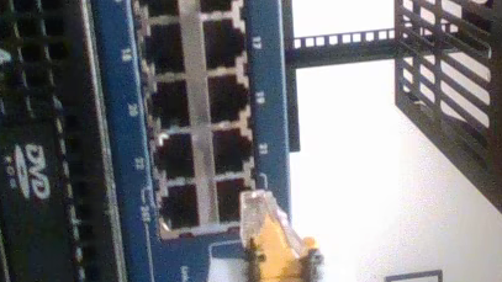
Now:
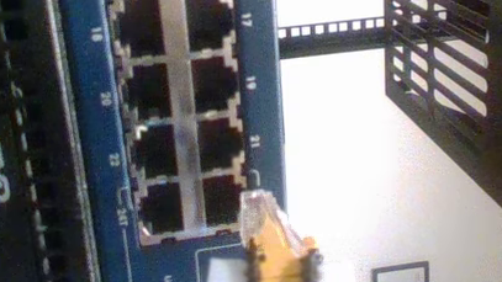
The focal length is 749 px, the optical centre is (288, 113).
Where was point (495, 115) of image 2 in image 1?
[497, 127]
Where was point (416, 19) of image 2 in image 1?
[424, 32]
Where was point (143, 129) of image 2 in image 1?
[165, 137]
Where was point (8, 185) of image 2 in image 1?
[48, 184]
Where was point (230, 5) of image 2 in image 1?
[242, 30]
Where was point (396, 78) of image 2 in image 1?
[405, 89]
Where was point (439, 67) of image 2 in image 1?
[445, 79]
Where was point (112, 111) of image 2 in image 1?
[138, 121]
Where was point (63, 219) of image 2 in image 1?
[94, 214]
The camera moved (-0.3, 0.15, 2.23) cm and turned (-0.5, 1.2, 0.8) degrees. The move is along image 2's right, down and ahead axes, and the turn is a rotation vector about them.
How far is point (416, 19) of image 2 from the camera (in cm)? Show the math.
Match in image 1: (424, 32)
Lens distortion: small
Without the rotation = (424, 32) rotated by (0.5, -1.2, -0.8) degrees = (407, 24)
Parallax in x = 407 - 416 = -9 px, too small to triangulate
Depth ≈ 52.8 cm
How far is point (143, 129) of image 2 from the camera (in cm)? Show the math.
Match in image 1: (165, 137)
Lens distortion: small
Without the rotation = (165, 137) rotated by (0.5, -1.2, -0.8) degrees = (149, 132)
Parallax in x = 149 - 143 = 6 px, too small to triangulate
Depth ≈ 16.3 cm
